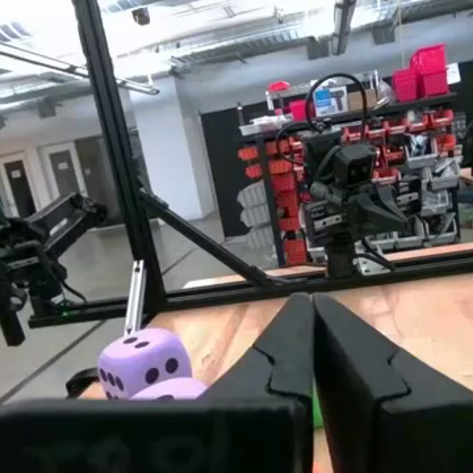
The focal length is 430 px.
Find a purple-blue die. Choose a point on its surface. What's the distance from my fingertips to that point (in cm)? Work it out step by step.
Where the fingertips would meet: at (308, 311), depth ~ 10.9 cm
Purple-blue die: at (143, 359), depth ~ 45.3 cm
Forward = object depth - fingertip depth = 45.3 - 10.9 = 34.4 cm
Right of the fingertips ~ -14.2 cm
Down from the fingertips ~ 11.0 cm
Straight-line distance = sqrt(forward**2 + right**2 + down**2) = sqrt(34.4**2 + (-14.2)**2 + 11.0**2) = 38.8 cm
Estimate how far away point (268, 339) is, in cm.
7.8
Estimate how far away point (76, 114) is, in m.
4.776
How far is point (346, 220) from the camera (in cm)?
63.4
